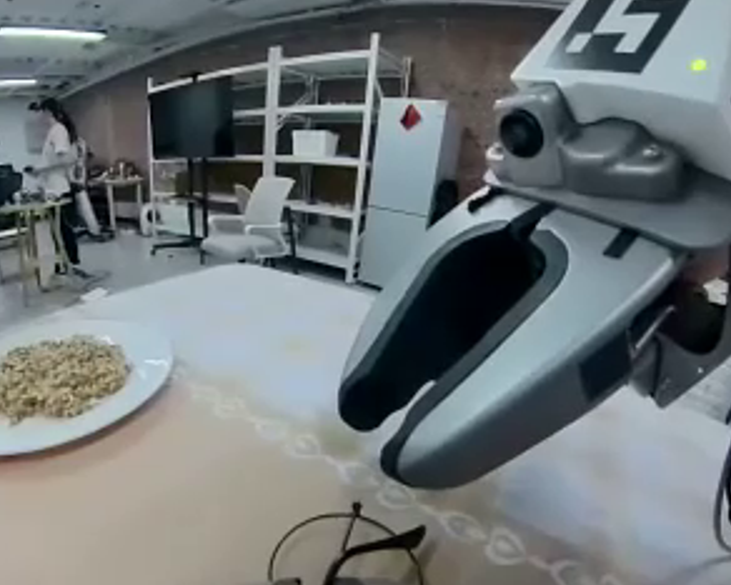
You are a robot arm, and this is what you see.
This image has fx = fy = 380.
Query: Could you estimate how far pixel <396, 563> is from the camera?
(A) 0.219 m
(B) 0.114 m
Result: B
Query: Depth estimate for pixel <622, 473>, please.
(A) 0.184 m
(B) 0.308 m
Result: A
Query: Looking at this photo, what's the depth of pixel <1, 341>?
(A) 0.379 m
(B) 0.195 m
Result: B
